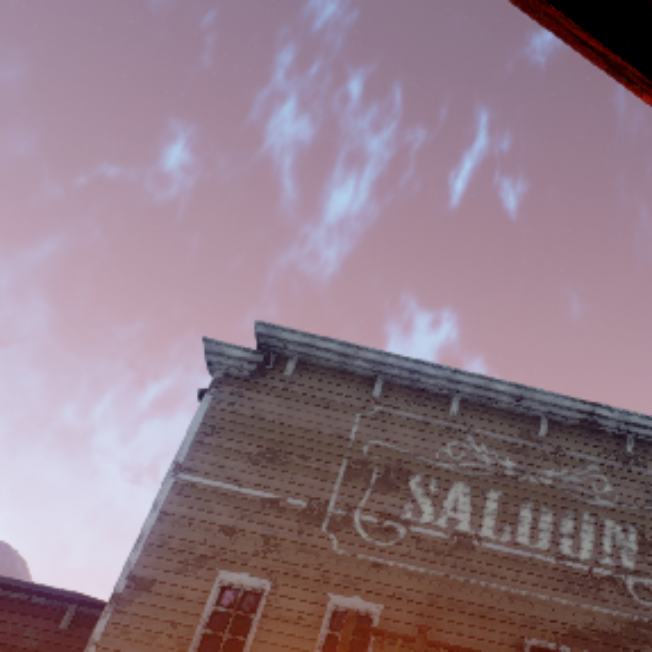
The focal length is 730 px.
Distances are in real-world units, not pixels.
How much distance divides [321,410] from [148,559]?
4.48 m

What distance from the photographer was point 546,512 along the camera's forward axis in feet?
45.4

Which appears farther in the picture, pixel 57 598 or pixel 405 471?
pixel 57 598

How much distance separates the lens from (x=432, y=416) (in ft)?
50.6

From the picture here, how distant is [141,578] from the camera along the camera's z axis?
42.5 ft

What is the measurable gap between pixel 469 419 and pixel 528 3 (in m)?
14.1

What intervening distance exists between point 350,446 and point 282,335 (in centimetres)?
302

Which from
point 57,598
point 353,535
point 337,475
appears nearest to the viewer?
point 353,535

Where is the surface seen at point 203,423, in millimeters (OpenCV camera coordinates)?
(-2350, 2080, 15179)

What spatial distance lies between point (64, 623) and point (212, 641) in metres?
3.69

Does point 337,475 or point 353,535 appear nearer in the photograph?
point 353,535

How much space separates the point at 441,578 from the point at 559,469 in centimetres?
367

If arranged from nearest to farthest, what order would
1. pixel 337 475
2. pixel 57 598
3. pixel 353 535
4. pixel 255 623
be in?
pixel 255 623
pixel 353 535
pixel 337 475
pixel 57 598

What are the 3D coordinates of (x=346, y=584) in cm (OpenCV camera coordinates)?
(35, 474, 1279)

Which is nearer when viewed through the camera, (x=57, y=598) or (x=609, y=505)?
(x=609, y=505)

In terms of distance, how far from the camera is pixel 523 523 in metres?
13.7

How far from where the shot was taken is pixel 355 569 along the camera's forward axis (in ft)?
42.7

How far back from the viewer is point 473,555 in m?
13.2

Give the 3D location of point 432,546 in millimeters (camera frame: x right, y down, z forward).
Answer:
(2013, 4245, 13317)

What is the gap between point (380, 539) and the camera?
13.4 metres

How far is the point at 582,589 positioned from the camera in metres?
12.7

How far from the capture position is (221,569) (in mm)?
13034

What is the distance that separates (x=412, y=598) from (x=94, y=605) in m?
6.79
